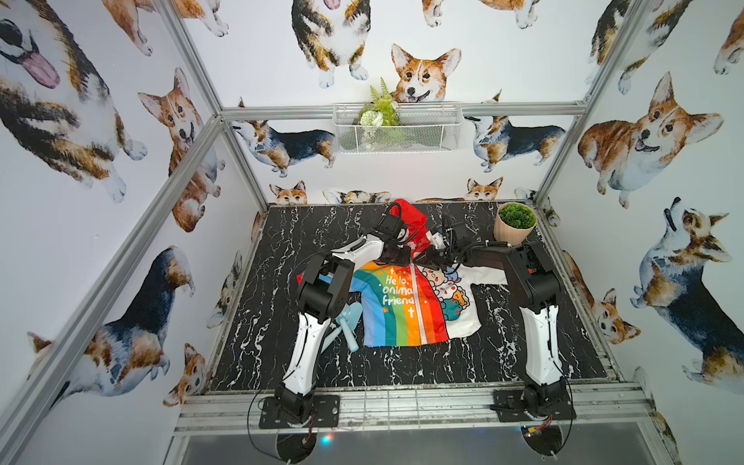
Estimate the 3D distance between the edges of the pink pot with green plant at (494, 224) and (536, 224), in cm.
14.4
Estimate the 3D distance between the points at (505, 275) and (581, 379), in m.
0.463
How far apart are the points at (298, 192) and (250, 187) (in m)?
0.190
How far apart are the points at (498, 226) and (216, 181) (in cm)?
96.4
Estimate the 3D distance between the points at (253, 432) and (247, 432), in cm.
4.0
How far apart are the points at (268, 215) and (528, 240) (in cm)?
106.5
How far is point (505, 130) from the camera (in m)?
1.043
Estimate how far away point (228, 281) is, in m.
0.998
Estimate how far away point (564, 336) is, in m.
0.877
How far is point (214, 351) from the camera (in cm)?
90.5
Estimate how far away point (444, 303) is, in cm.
91.5
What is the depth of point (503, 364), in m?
0.828
